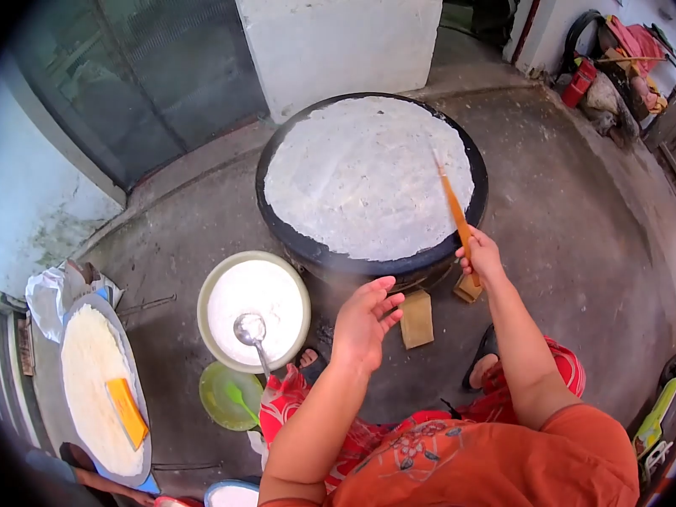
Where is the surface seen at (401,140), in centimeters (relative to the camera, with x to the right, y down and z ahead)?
(16.4, -29.5, 62.2)

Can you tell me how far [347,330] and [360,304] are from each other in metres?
0.034

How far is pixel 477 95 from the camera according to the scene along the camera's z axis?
1128mm

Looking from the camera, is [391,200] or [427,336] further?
[427,336]

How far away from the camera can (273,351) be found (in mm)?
651

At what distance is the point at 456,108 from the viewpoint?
1.074 m

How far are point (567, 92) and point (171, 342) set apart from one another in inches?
114.67

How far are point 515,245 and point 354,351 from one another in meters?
0.881

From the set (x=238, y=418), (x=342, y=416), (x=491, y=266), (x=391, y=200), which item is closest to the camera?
(x=342, y=416)

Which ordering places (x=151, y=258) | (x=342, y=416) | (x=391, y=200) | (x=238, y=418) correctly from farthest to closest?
(x=151, y=258) > (x=238, y=418) > (x=391, y=200) > (x=342, y=416)

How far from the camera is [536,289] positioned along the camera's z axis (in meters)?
0.778

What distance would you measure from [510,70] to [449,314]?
1.763 m

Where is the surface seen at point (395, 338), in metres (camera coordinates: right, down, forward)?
(0.167, 0.255, 0.736)

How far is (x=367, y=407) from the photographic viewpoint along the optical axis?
0.673 m

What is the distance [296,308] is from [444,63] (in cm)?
151.6

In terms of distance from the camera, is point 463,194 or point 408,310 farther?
point 408,310

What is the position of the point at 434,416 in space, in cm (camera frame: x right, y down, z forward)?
(17.5, 31.2, 39.7)

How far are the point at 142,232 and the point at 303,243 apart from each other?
929 millimetres

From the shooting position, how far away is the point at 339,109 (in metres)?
0.701

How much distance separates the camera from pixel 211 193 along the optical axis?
97.5 centimetres

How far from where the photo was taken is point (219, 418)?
0.625 m

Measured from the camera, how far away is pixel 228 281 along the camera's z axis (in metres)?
0.717

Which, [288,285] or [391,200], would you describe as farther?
[288,285]
